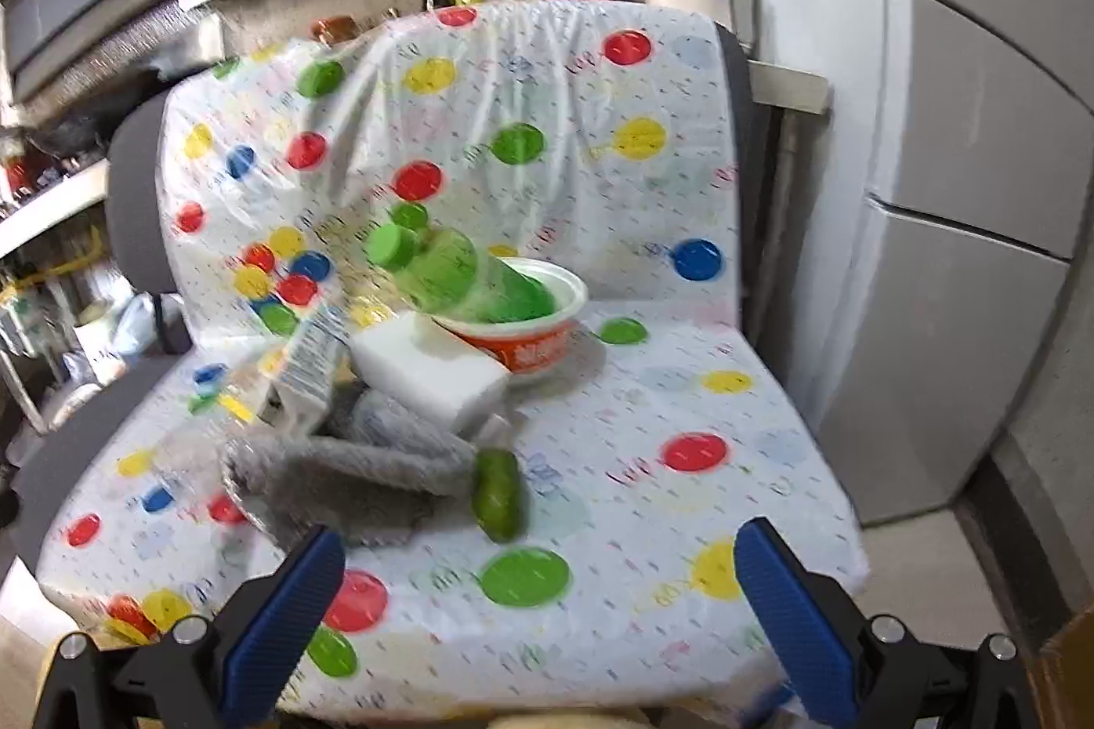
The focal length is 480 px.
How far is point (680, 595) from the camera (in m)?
0.251
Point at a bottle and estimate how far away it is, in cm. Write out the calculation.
Location: (440, 272)
Edge pixels: (437, 313), (478, 248)
Span in the image = √((478 − 437)² + (313 − 248)²) = 77 px
Physical span ≈ 5.5 cm
Distance = focal length × physical span ÷ span in the image = 480 × 5.5 ÷ 77 = 34.3 cm
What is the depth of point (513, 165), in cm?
43.5
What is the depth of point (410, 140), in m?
0.417
